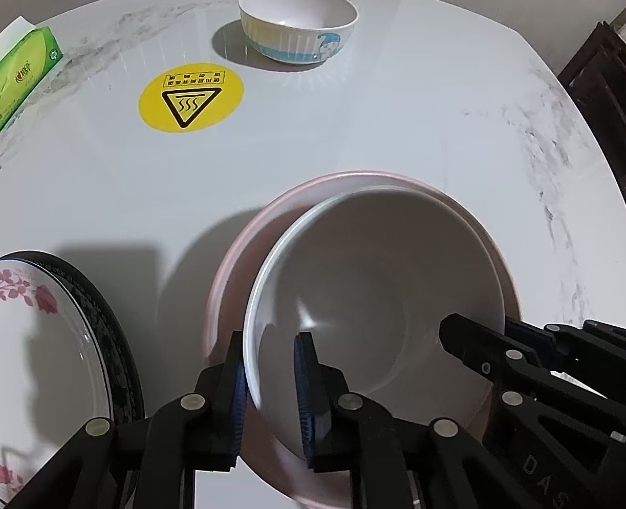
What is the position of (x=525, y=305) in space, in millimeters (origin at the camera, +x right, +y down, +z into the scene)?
(191, 43, 232)

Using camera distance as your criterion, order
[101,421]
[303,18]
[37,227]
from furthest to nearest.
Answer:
[303,18] > [37,227] > [101,421]

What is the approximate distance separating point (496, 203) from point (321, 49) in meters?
0.212

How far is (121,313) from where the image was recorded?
6.86 inches

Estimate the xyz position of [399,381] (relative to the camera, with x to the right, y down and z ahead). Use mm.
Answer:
(48, 67, 156)

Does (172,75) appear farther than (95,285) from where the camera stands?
Yes

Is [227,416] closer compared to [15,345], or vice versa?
[227,416]

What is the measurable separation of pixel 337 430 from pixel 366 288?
9.8cm

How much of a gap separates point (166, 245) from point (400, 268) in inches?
5.83

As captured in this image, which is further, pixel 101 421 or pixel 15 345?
pixel 15 345

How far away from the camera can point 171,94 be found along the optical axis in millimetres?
239

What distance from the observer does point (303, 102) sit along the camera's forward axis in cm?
25.7

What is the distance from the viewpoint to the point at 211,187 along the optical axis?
21.5 centimetres

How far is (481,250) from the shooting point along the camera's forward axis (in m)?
0.128

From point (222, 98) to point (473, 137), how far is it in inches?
9.89

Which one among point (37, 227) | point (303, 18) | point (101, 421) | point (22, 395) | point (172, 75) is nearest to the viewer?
point (101, 421)

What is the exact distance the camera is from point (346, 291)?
6.38 inches

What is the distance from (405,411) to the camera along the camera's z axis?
0.464 ft

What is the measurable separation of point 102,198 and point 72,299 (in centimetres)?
9.7

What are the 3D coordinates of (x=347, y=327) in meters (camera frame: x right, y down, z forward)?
(0.019, 0.039, 0.165)

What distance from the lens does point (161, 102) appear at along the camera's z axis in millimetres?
235

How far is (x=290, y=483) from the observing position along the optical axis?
0.309ft

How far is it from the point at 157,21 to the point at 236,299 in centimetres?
38.8
